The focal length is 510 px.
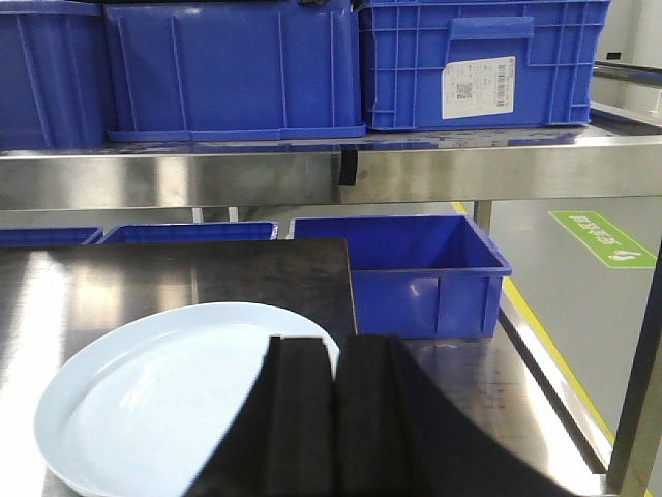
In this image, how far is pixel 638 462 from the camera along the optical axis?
0.684m

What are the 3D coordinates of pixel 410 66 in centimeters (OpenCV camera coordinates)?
(10.7, -22.1, 68.8)

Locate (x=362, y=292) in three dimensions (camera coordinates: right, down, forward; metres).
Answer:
(0.066, 0.126, 1.052)

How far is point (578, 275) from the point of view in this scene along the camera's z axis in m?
2.110

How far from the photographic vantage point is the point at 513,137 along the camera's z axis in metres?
0.637

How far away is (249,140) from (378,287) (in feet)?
1.539

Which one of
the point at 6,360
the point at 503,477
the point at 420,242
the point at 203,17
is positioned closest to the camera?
the point at 503,477

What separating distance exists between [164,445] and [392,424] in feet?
0.787

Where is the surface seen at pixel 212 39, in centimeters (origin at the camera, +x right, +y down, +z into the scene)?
(-15.2, -24.8, 66.4)

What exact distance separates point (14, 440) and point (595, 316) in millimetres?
1881

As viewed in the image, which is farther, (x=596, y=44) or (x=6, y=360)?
(x=596, y=44)

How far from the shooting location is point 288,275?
48.1 centimetres

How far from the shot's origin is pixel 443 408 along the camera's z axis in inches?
3.44

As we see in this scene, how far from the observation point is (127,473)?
267 mm

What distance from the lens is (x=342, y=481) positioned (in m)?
0.075

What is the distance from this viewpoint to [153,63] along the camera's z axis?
67.0 centimetres

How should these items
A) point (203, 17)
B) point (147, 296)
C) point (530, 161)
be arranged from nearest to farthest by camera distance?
1. point (147, 296)
2. point (530, 161)
3. point (203, 17)

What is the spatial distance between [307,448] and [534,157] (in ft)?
1.692

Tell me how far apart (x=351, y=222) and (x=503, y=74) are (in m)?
0.597

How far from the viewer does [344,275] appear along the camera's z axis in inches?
18.91

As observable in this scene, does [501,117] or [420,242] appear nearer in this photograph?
[501,117]

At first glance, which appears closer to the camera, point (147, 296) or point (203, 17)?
point (147, 296)

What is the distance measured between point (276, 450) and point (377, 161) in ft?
1.559
